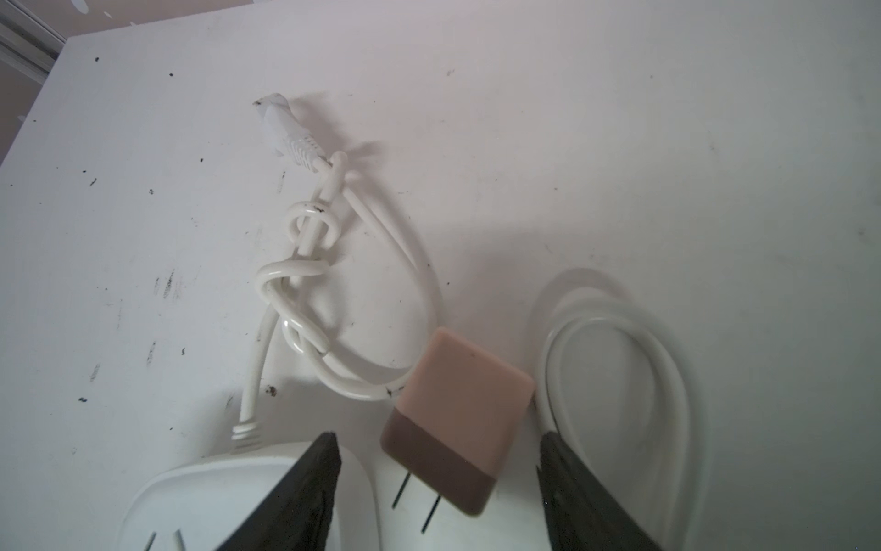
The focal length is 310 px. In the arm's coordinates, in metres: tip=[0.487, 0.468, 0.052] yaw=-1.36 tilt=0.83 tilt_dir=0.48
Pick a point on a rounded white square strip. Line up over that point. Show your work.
Rounded white square strip: at (239, 497)
Spot straight below the gripper: (443, 441)
Error right in the image ≈ -0.073 m
Error up in the image ≈ -0.018 m
Image right, in the arm's axes = (cos(yaw), sin(yaw)) = (cos(-1.36), sin(-1.36)) = (0.209, -0.978)
Image up, in the arm's axes = (-sin(yaw), cos(yaw)) = (0.978, 0.209)
Move = error right · image right + error up · image up = -0.073 · (0.209, -0.978) + (-0.018) · (0.978, 0.209) = (-0.033, 0.068) m
Goal = tip + move = (0.487, 0.468) + (-0.033, 0.068) = (0.454, 0.536) m
Length of the move = √((-0.033)² + 0.068²) = 0.076 m
Lined up before the move (within 0.02 m)? 0.076 ≥ 0.02, so no
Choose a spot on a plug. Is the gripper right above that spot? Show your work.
Plug: at (457, 418)
Spot straight below the gripper: (443, 441)
Error right in the image ≈ 0.004 m
Error up in the image ≈ 0.006 m
Image right, in the arm's axes = (cos(yaw), sin(yaw)) = (cos(-1.36), sin(-1.36)) = (0.209, -0.978)
Image up, in the arm's axes = (-sin(yaw), cos(yaw)) = (0.978, 0.209)
Move = error right · image right + error up · image up = 0.004 · (0.209, -0.978) + 0.006 · (0.978, 0.209) = (0.007, -0.003) m
Goal = tip + move = (0.487, 0.468) + (0.007, -0.003) = (0.494, 0.465) m
Length of the move = √(0.007² + (-0.003)²) = 0.008 m
Lined up (within 0.02 m)? 0.008 < 0.02, so yes
